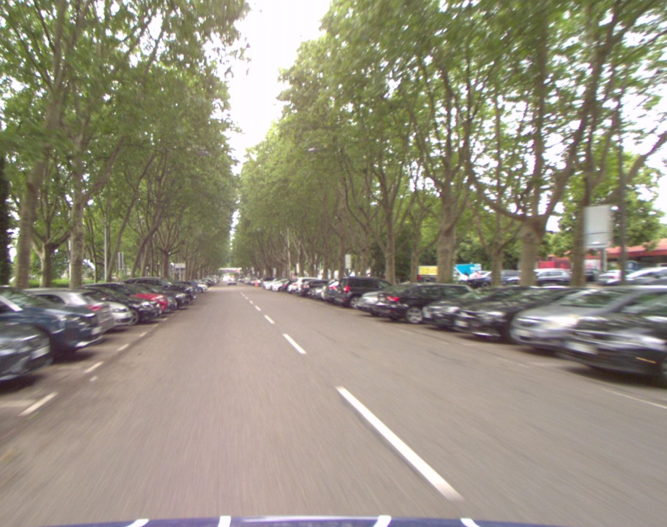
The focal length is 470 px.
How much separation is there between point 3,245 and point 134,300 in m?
17.5

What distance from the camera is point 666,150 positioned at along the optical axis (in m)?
27.1

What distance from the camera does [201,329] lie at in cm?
1459

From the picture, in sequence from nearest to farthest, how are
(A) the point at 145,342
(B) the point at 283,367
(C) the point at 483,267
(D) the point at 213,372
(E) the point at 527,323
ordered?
1. (D) the point at 213,372
2. (B) the point at 283,367
3. (E) the point at 527,323
4. (A) the point at 145,342
5. (C) the point at 483,267

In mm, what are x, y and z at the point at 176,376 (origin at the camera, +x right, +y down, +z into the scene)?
(-2741, 1955, 7695)

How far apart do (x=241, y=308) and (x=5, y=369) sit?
1833 centimetres

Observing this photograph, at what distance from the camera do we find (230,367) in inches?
339

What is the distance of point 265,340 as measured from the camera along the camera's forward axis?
12.3 meters

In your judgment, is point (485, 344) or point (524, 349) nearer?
point (524, 349)

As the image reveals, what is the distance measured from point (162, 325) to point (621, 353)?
42.3ft

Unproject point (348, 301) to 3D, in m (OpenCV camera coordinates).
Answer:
(0.47, 1.96, 24.50)

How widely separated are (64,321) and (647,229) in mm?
57676

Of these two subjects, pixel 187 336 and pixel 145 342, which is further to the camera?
pixel 187 336

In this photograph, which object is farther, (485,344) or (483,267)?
(483,267)

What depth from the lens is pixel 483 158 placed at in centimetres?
4465

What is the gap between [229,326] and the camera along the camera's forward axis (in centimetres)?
1530

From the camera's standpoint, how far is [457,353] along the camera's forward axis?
1127 centimetres

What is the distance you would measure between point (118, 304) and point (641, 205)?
2096 inches

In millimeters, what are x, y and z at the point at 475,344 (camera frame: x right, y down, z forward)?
(3359, 2080, 13076)

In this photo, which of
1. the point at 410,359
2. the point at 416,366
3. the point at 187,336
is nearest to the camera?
the point at 416,366

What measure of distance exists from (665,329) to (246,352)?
711cm

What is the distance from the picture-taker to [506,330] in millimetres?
11802

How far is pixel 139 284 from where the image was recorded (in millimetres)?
22481
